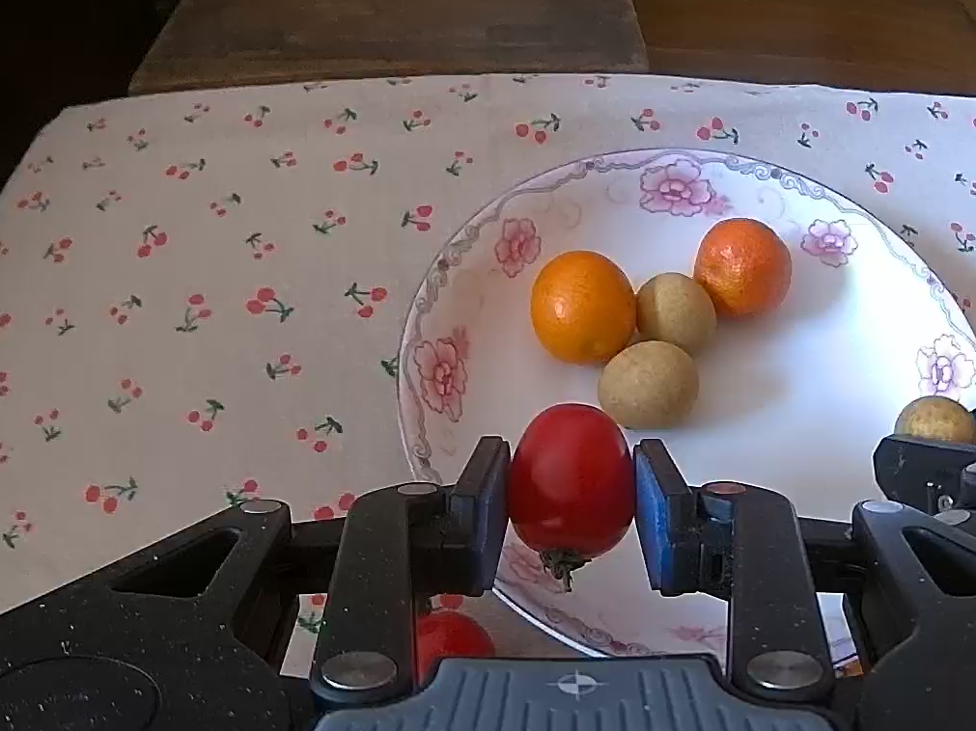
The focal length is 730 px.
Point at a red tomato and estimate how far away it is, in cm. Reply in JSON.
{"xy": [571, 480], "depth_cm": 13.9}
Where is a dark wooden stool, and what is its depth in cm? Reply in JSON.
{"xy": [396, 11], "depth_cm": 36.6}
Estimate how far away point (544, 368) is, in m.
0.231
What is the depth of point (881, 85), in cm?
80.7
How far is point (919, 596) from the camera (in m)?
0.069
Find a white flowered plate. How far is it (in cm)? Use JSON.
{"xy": [850, 411], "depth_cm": 22.9}
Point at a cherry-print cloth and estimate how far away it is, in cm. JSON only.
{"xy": [145, 266], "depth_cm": 25.0}
